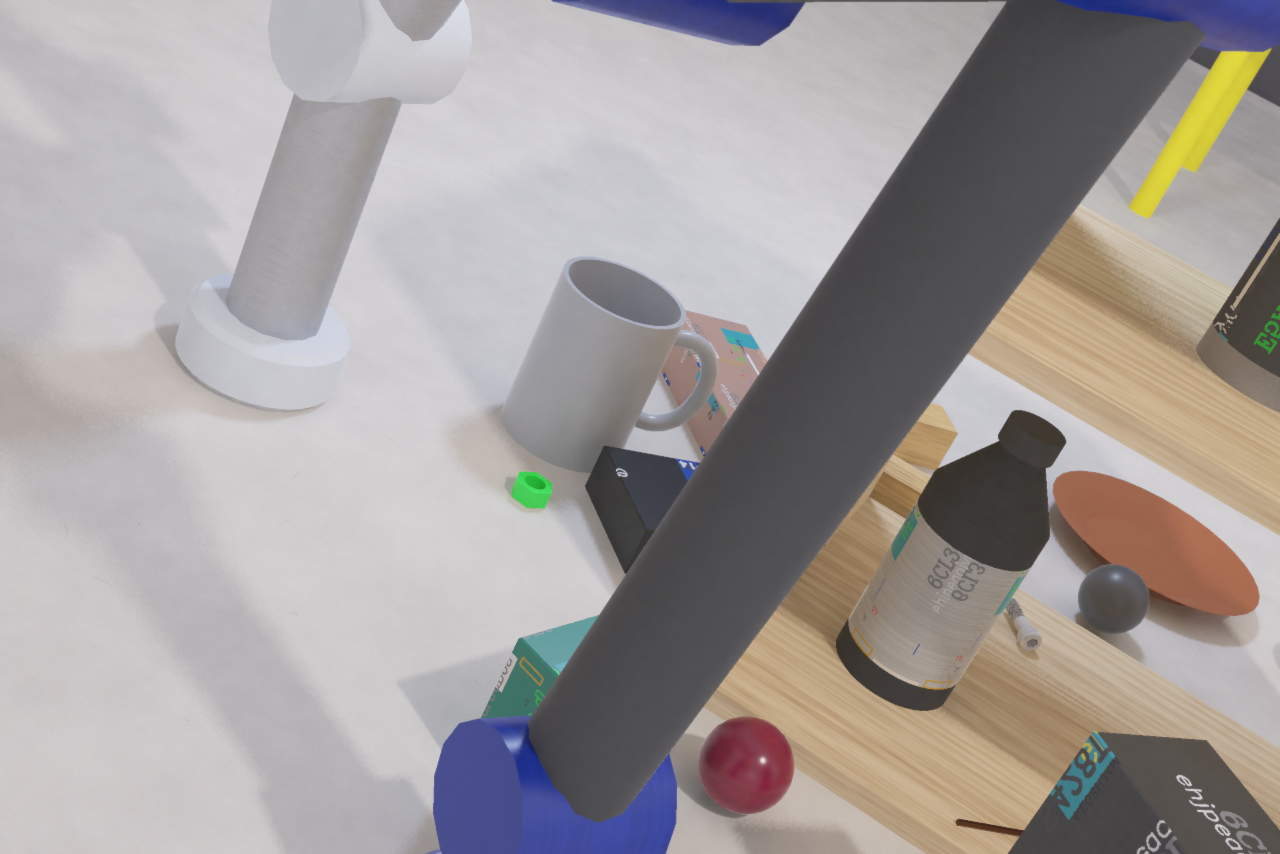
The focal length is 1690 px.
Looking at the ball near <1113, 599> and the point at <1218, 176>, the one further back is the point at <1218, 176>.
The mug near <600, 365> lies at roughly 0.921 metres from the camera.
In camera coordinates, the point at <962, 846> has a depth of 0.783 metres.
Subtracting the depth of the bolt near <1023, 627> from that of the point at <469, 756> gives -0.412 metres.
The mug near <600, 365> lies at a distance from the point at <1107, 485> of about 0.466 metres.
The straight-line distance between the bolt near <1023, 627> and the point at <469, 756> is 0.495 metres.
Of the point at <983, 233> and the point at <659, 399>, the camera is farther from the point at <659, 399>.
